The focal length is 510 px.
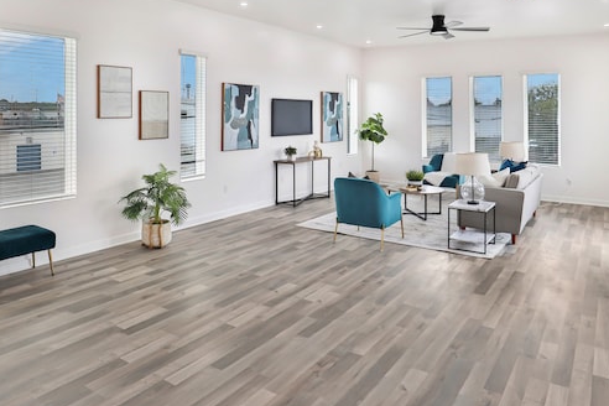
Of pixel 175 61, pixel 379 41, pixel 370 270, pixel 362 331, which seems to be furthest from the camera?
pixel 379 41

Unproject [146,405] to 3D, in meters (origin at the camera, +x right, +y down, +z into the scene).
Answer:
(-0.82, 1.05, 2.65)

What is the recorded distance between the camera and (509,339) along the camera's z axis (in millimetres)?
3533

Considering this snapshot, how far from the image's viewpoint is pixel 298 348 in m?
3.36

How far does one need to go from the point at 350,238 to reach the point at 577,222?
11.9 ft

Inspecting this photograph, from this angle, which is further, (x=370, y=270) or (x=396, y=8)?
(x=396, y=8)

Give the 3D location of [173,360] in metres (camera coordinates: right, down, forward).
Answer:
(-0.81, 0.98, 3.16)

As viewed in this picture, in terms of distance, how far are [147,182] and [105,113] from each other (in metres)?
0.92

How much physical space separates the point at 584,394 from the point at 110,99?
524 cm

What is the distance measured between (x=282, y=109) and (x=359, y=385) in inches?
253

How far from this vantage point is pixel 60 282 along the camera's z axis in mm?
4660

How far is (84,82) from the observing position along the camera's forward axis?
5471mm

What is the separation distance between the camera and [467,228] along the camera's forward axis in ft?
22.5

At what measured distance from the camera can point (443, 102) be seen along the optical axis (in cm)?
1057

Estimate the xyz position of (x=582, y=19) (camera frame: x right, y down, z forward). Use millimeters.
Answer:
(4128, -2738, 7629)

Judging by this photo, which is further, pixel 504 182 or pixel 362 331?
pixel 504 182

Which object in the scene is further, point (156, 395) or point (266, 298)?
point (266, 298)

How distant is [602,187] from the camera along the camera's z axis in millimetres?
9104

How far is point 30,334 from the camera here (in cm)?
354

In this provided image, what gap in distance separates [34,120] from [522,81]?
27.3ft

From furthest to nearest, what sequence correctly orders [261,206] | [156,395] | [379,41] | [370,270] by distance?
[379,41] > [261,206] > [370,270] > [156,395]

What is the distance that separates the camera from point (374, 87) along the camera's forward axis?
1128cm

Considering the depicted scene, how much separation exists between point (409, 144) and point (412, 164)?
0.44 meters
